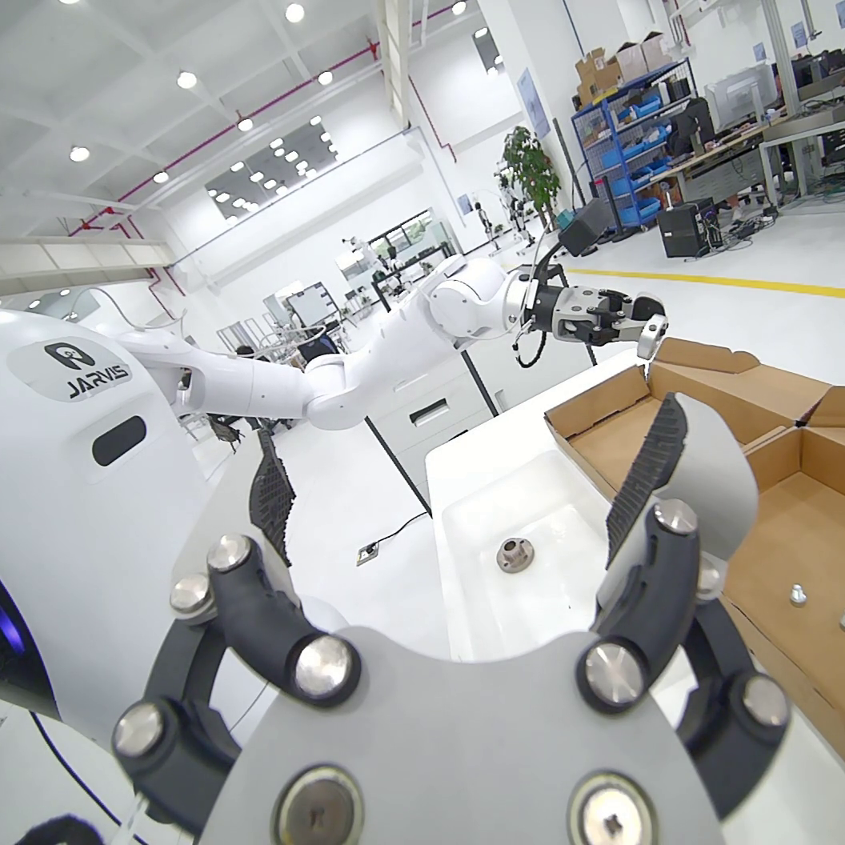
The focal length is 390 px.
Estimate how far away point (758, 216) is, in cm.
337.1
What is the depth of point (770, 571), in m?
0.38
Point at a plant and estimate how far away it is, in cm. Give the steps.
Pixel: (530, 166)
Edge pixels: (507, 135), (552, 207)
Size in the image = √((552 - 507)² + (207 - 135)²) = 85 px
Real size ≈ 104.0 cm
Depth = focal length × real size / size in the image = 390 × 104.0 / 85 = 477.2 cm
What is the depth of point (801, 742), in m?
0.27
